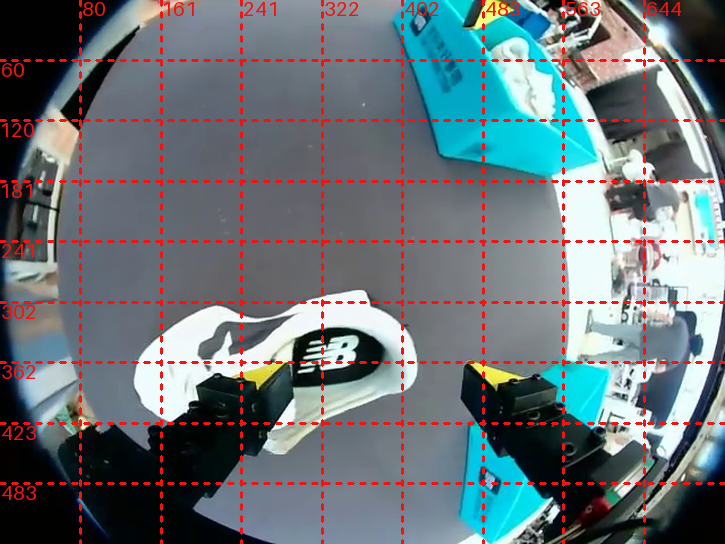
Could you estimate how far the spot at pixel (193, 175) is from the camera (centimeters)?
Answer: Around 18.9cm.
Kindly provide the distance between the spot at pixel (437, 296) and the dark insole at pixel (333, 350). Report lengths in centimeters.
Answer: Around 14.7cm.
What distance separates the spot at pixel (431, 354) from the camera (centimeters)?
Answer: Around 28.8cm.
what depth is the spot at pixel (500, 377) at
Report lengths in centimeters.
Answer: Around 7.9cm.
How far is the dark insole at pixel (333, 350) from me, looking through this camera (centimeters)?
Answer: Around 20.8cm.
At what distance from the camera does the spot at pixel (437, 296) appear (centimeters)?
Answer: Around 29.0cm.
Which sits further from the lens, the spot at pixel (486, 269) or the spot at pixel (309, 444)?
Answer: The spot at pixel (486, 269).
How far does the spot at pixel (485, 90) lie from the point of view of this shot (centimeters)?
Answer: Around 18.1cm.
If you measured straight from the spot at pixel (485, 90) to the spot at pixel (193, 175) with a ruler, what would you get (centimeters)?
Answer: Around 33.8cm.
